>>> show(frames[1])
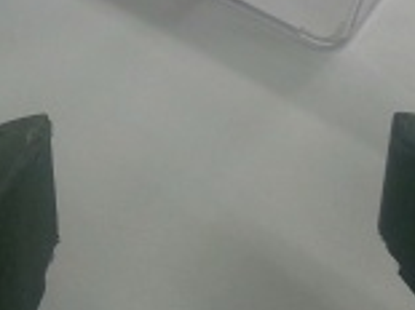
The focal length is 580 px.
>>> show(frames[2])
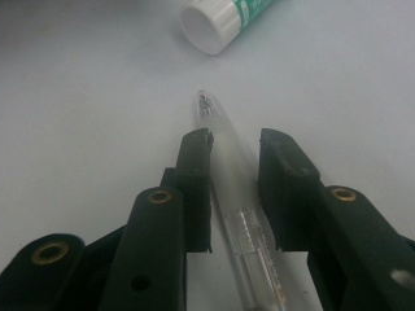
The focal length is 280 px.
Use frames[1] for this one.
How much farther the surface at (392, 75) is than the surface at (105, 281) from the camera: 3.2 cm.
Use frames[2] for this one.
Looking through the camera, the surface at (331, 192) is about 7.1 cm away.
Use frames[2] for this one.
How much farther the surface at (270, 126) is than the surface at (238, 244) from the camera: 3.2 cm.
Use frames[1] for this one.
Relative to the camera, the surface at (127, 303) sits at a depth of 12.9 cm.
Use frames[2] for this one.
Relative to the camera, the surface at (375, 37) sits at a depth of 13.7 cm.
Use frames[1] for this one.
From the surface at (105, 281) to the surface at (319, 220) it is 5.3 cm.
